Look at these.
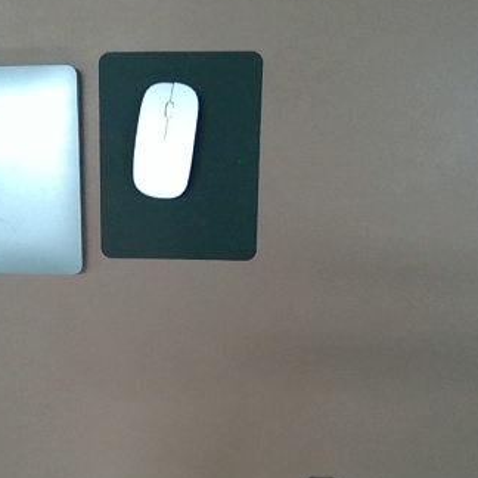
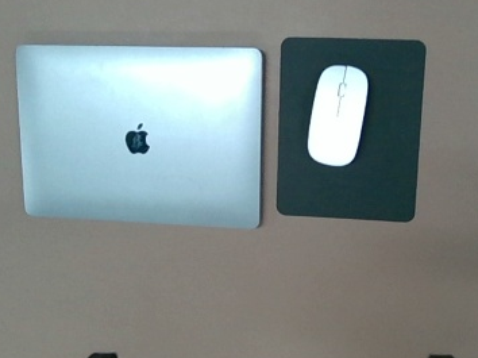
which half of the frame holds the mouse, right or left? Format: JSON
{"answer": "right"}
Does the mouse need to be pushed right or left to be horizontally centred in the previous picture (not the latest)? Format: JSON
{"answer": "right"}
